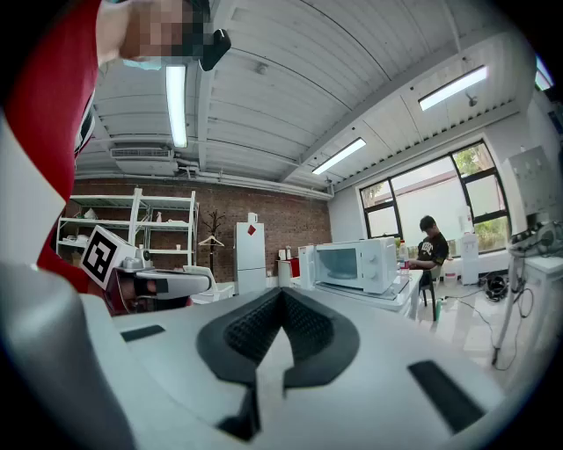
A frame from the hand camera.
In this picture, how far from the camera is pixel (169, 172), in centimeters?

207.1 cm

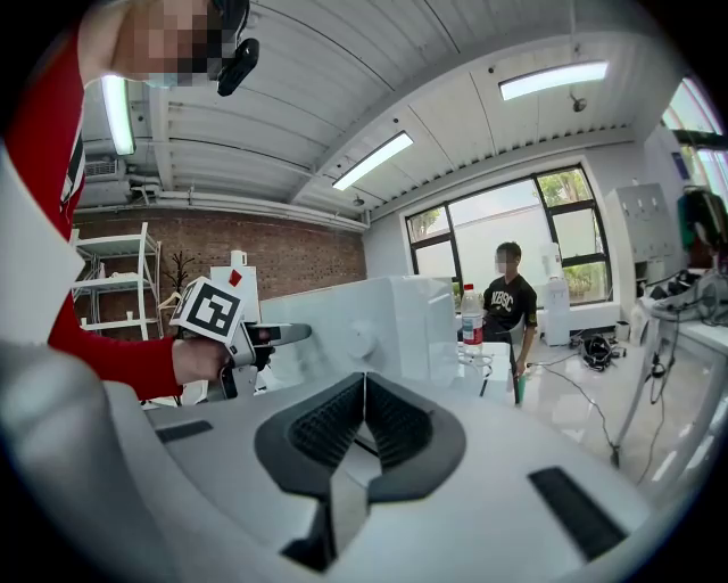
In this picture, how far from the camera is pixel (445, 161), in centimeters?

215.1 cm

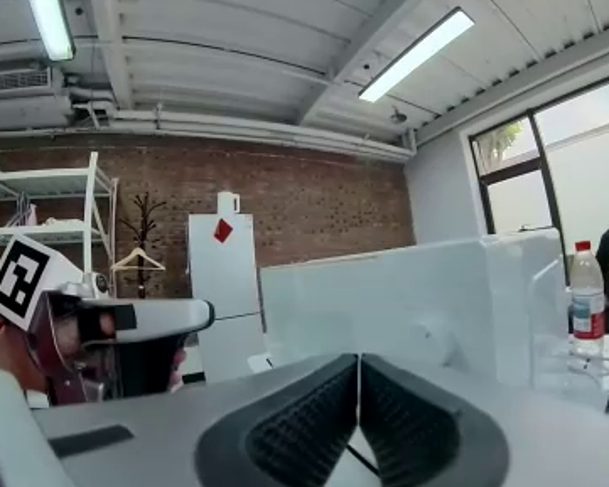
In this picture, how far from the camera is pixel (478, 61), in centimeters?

180.9 cm

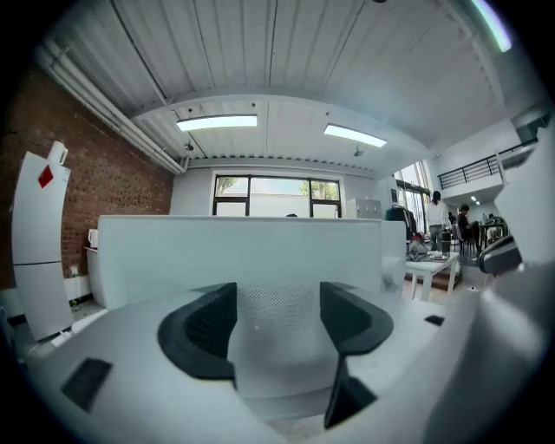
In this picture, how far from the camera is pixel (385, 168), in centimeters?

296.7 cm

